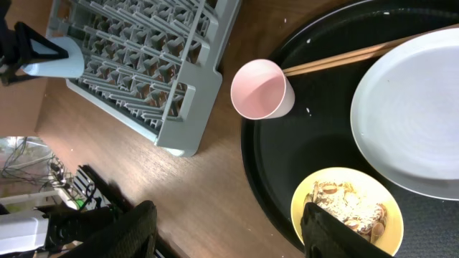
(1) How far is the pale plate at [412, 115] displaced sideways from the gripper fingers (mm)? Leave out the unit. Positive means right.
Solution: +222
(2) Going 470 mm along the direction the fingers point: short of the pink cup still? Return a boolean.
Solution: false
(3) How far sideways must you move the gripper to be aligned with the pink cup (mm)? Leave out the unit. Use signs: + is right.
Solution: +47
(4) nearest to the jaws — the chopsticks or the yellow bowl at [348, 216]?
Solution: yellow bowl
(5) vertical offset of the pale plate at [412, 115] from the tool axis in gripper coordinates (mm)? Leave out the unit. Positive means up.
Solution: -30
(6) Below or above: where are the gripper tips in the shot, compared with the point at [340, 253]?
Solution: above
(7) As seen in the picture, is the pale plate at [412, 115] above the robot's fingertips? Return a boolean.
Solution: true
